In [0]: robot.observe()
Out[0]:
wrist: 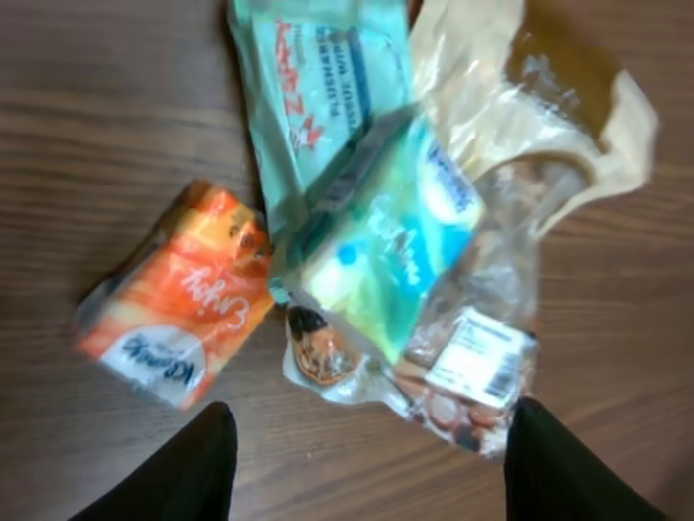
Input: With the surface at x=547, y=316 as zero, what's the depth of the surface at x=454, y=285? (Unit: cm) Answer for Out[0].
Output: -6.5 cm
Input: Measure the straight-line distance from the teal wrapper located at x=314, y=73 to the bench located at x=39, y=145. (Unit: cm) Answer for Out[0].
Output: 10.3 cm
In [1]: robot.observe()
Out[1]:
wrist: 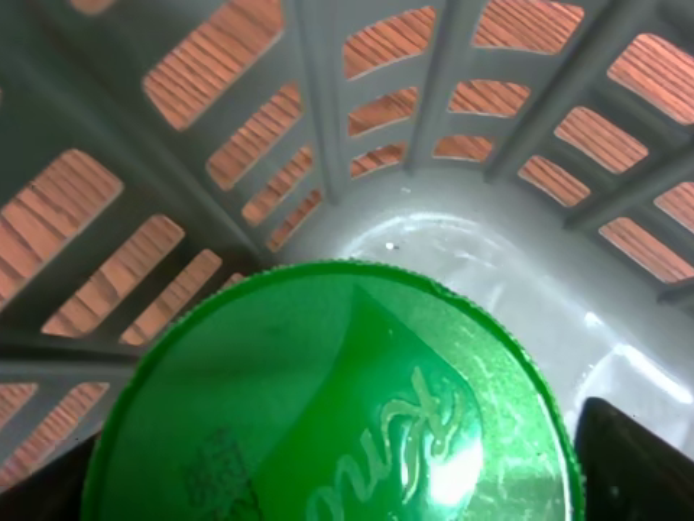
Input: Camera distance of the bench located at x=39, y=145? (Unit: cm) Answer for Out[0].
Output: 17.2 cm
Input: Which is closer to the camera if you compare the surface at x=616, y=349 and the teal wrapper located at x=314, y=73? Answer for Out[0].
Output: the teal wrapper located at x=314, y=73
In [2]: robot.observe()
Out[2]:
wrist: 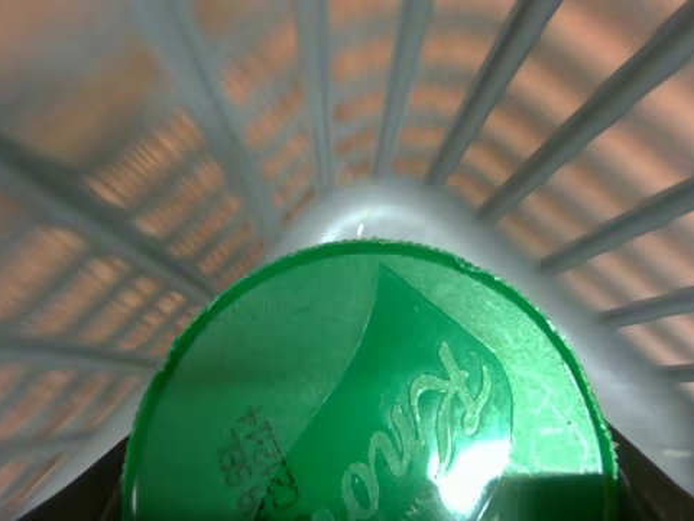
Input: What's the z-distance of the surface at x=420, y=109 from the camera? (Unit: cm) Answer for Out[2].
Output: 16.0 cm
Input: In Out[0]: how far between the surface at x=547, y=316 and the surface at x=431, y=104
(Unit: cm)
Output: 15.3 cm
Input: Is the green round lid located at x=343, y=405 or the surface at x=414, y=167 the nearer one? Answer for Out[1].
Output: the green round lid located at x=343, y=405
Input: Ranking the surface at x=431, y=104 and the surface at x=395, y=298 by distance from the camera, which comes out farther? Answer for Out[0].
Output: the surface at x=431, y=104
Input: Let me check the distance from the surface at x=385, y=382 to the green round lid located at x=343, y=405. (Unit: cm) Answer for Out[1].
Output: 0.7 cm
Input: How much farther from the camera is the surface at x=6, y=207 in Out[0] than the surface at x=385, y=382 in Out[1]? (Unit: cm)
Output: 10.6 cm
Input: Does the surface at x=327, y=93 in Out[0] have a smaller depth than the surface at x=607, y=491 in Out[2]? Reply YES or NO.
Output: NO
